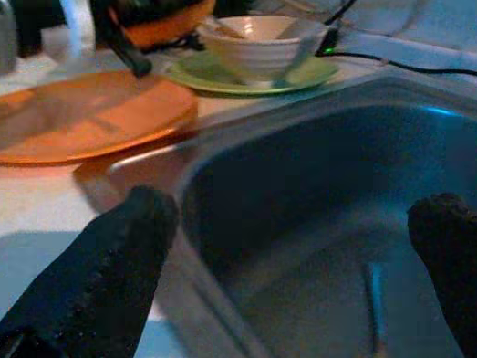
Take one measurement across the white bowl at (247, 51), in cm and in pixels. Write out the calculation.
True size ≈ 12.3 cm
Edge pixels: (210, 51), (315, 51)
Apparent size = 315 − 210 = 105 px
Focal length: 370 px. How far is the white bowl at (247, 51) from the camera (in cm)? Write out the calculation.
Distance = focal length × true size / apparent size = 370 × 12.3 / 105 = 43.3 cm
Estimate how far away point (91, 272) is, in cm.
6.2
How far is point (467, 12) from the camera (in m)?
0.450
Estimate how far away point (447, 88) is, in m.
0.456
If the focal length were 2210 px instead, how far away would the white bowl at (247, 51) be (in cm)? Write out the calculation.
Distance = focal length × true size / apparent size = 2210 × 12.3 / 105 = 258.9 cm
